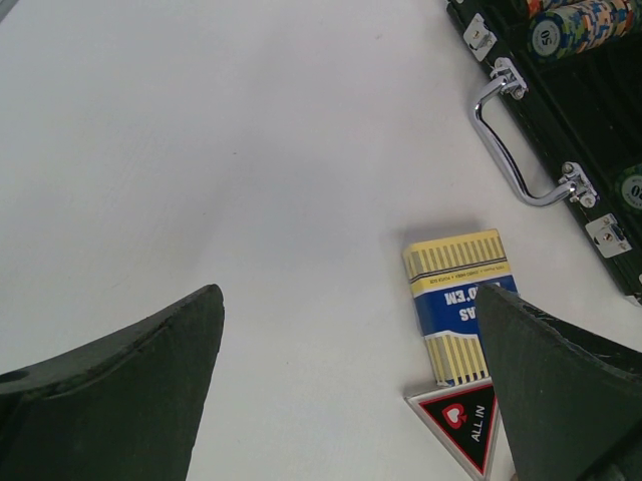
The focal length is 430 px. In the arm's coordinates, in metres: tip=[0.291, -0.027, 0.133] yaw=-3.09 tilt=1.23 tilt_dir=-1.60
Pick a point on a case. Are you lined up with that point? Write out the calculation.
Case: pixel (607, 105)
Going straight down, the gripper lands at: (306, 339)
Gap right in the picture ≈ 0.252 m
Gap up in the picture ≈ 0.202 m
Picture right, in the arm's axes = (cos(yaw), sin(yaw)) = (cos(-3.09), sin(-3.09)) = (-0.999, -0.052)
Picture up, in the arm's axes = (-sin(yaw), cos(yaw)) = (0.052, -0.999)
Move = gap right · picture right + gap up · picture up = 0.252 · (-0.999, -0.052) + 0.202 · (0.052, -0.999) = (-0.241, -0.215) m
New position = tip + move = (0.291, -0.027) + (-0.241, -0.215) = (0.050, -0.242) m
Length of the move = √((-0.241)² + (-0.215)²) = 0.323 m
Lined up (within 0.02 m)? 0.323 ≥ 0.02, so no
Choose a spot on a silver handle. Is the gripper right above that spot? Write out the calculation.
Silver handle: pixel (575, 189)
Going straight down, the gripper lands at: (306, 339)
Gap right in the picture ≈ 0.192 m
Gap up in the picture ≈ 0.109 m
Picture right, in the arm's axes = (cos(yaw), sin(yaw)) = (cos(-3.09), sin(-3.09)) = (-0.999, -0.052)
Picture up, in the arm's axes = (-sin(yaw), cos(yaw)) = (0.052, -0.999)
Move = gap right · picture right + gap up · picture up = 0.192 · (-0.999, -0.052) + 0.109 · (0.052, -0.999) = (-0.186, -0.119) m
New position = tip + move = (0.291, -0.027) + (-0.186, -0.119) = (0.105, -0.146) m
Length of the move = √((-0.186)² + (-0.119)²) = 0.221 m
Lined up (within 0.02 m)? 0.221 ≥ 0.02, so no
